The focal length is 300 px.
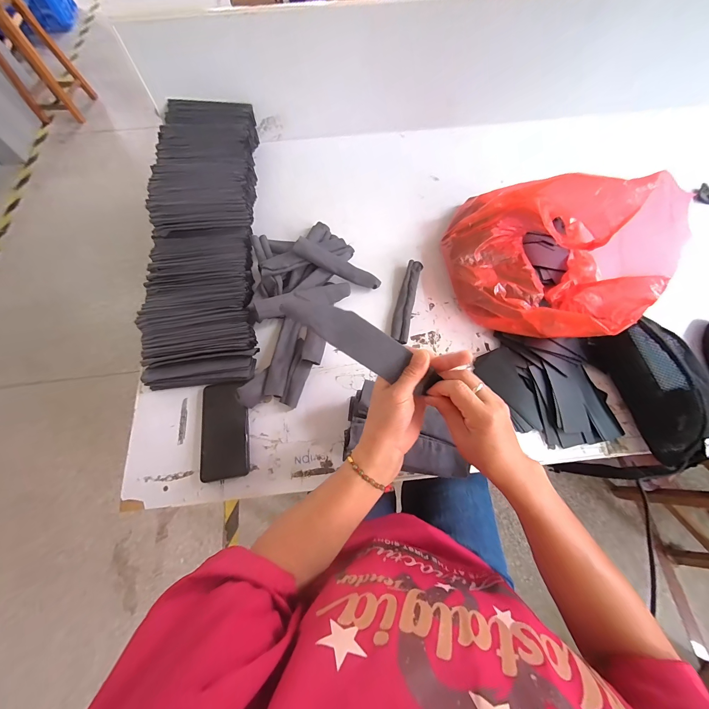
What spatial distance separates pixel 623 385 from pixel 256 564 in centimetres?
65.4

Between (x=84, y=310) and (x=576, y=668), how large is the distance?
2.49 m

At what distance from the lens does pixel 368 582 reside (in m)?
0.28

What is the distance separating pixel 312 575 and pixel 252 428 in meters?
0.27

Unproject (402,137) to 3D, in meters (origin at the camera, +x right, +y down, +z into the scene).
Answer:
(0.130, -0.588, 0.818)

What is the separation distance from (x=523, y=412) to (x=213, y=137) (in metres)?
0.86

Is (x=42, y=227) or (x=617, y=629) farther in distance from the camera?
(x=42, y=227)

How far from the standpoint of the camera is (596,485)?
1.23 meters

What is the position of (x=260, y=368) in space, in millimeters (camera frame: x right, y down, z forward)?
(-180, 27, 575)

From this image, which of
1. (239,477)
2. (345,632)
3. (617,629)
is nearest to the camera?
(345,632)

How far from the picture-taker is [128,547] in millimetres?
1139

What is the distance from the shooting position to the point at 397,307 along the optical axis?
0.61 metres

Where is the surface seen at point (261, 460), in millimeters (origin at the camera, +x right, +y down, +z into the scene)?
(-159, 181, 514)

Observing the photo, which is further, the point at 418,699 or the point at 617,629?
the point at 617,629

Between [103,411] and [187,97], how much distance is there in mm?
1363

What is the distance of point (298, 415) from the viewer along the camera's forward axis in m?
0.54

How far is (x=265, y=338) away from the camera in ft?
1.95

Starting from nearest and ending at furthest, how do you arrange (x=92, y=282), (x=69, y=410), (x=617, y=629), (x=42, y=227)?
(x=617, y=629)
(x=69, y=410)
(x=42, y=227)
(x=92, y=282)

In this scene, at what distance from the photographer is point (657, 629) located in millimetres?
289

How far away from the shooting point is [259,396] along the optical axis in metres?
0.53

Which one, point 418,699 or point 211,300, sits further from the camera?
point 211,300

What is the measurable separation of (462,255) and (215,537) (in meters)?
1.29

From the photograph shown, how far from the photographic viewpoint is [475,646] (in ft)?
0.74
